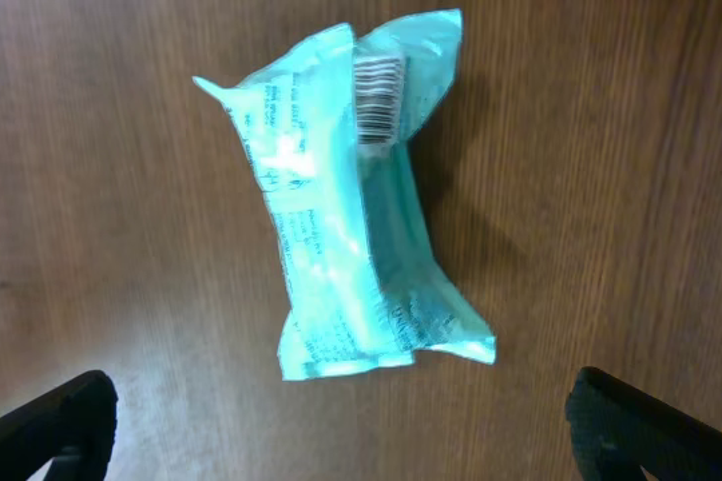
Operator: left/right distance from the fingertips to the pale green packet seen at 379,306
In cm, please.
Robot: right: 0.7 centimeters
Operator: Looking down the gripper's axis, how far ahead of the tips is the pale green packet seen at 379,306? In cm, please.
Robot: roughly 3.8 centimeters
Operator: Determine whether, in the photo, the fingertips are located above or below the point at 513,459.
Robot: above
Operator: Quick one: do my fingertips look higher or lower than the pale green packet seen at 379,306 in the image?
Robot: lower
